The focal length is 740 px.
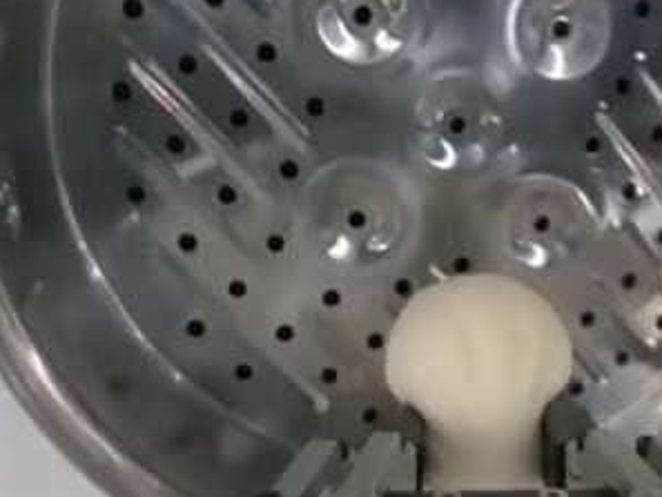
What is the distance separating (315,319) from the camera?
28.8cm

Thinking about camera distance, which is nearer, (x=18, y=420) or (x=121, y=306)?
(x=121, y=306)

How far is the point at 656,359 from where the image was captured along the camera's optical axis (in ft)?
0.951

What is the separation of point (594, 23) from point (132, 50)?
6.44 inches

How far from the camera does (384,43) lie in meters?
0.262

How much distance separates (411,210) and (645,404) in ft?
0.410

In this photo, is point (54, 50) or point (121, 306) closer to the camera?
point (54, 50)

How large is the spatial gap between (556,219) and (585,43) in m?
0.067

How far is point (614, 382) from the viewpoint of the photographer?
29.3cm

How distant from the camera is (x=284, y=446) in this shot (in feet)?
0.979

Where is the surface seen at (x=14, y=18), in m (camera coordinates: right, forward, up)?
(-0.093, 0.237, 0.068)

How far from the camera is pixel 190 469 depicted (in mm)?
250

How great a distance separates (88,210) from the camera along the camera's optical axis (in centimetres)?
27.7

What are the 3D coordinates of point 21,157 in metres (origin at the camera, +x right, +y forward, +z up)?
(-0.095, 0.249, 0.029)

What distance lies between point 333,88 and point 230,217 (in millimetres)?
60

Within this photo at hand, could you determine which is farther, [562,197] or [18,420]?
[18,420]

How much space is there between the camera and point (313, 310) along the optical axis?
11.30 inches

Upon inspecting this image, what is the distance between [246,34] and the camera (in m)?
0.262

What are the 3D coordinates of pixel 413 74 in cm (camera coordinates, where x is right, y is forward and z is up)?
(3.1, 26.4, 6.3)

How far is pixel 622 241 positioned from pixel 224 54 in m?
0.166

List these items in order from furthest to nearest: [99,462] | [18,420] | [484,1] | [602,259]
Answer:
[18,420] > [602,259] > [484,1] > [99,462]

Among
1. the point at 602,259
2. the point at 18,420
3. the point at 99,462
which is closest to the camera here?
the point at 99,462

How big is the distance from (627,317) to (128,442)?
19.2 cm
